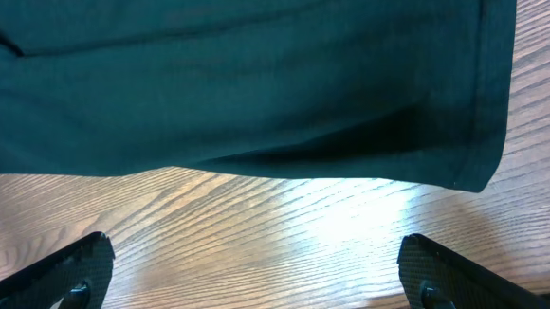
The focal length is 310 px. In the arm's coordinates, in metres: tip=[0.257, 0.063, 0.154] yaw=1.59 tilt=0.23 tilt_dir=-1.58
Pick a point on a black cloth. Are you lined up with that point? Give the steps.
Black cloth: pixel (311, 72)
Going straight down, the gripper lands at: (305, 98)
Offset right in the image ≈ 0.002 m
Offset up in the image ≈ 0.020 m
Image right, in the arm's axes = (cos(yaw), sin(yaw)) = (cos(1.59), sin(1.59)) = (-0.019, 1.000)
Image up, in the arm's axes = (-sin(yaw), cos(yaw)) = (-1.000, -0.019)
Move = offset right × image right + offset up × image up = 0.002 × (-0.019, 1.000) + 0.020 × (-1.000, -0.019) = (-0.020, 0.002) m
Target = tip + move = (0.257, 0.063) + (-0.020, 0.002) = (0.237, 0.065) m
Length of the move = √((-0.020)² + 0.002²) = 0.02010 m
Lined up (within 0.02 m)? 0.02010 ≥ 0.02, so no
